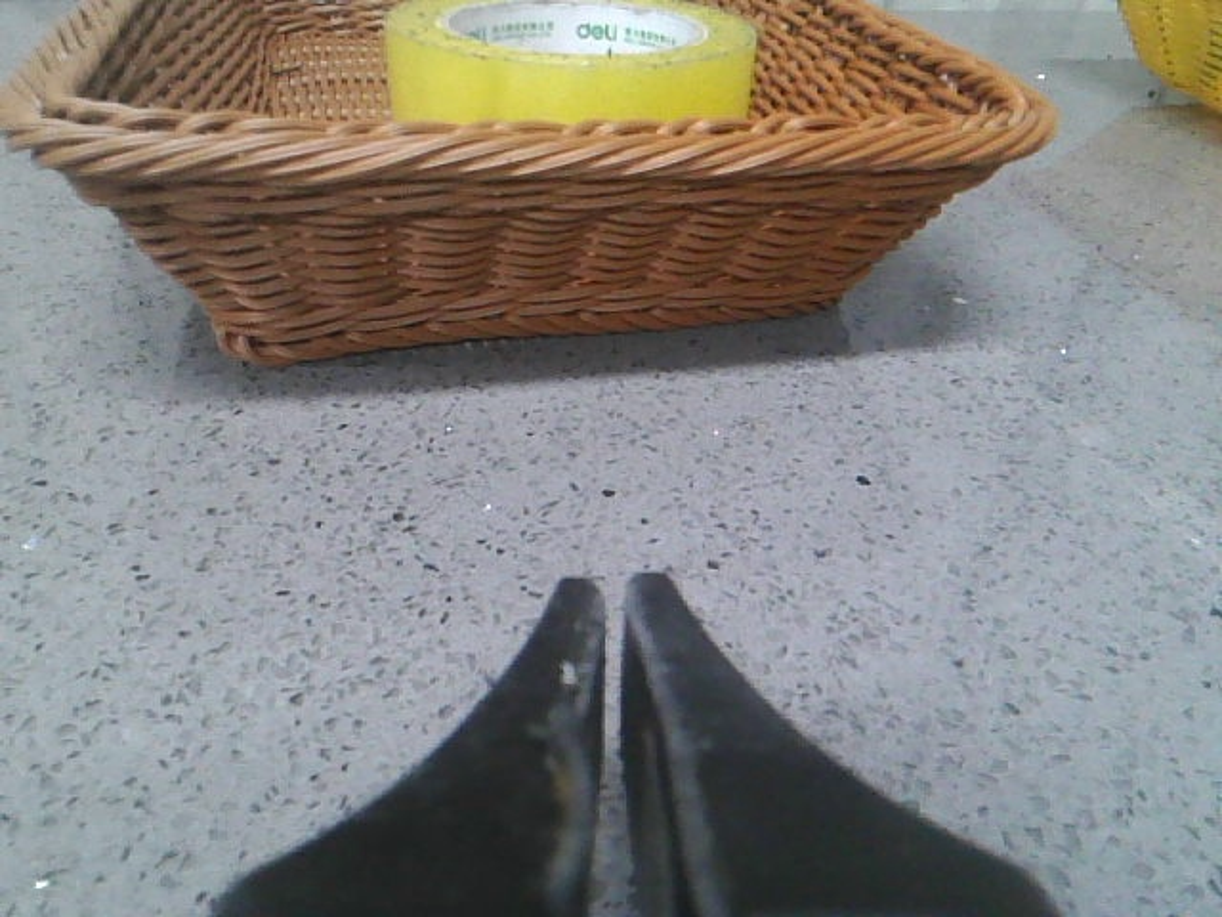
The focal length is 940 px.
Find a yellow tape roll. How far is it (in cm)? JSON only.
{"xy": [566, 62], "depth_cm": 24.0}
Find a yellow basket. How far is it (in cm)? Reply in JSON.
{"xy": [1177, 33], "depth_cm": 44.7}
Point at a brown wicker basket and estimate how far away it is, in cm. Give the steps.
Pixel: (333, 230)
Edge pixels: (73, 182), (978, 182)
Apparent size = 978 - 73 = 905 px
Physical size ≈ 19.3 cm
Distance from the camera = focal length × physical size / apparent size = 940 × 19.3 / 905 = 20.0 cm
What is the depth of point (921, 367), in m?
0.260
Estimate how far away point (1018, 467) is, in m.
0.225
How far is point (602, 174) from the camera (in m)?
0.189
